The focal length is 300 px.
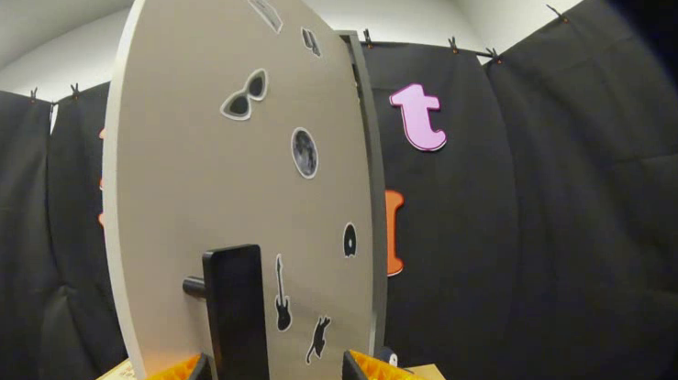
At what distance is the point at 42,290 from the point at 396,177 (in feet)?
4.507

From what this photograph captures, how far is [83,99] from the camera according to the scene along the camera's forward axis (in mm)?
918

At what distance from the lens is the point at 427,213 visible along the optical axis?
961mm

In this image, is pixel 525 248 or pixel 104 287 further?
pixel 525 248

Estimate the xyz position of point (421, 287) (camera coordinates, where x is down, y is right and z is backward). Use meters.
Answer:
(0.350, 0.286, -0.920)

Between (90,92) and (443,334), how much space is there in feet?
5.975

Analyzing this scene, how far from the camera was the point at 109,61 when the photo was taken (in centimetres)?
101.3

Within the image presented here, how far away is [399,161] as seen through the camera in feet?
3.228

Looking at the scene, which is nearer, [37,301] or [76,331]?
[37,301]

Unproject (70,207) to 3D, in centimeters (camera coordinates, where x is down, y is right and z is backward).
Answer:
(3.1, -101.1, -81.1)

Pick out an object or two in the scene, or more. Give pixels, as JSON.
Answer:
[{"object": "black flat bar handle", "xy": [237, 349]}]

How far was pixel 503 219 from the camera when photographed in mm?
973

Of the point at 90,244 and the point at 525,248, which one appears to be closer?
the point at 90,244

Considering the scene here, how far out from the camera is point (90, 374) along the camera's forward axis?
63.9cm

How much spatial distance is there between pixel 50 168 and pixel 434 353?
1.755 metres

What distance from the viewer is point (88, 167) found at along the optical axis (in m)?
0.851

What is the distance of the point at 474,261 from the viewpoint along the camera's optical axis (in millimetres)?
944

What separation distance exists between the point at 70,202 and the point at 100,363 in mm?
769
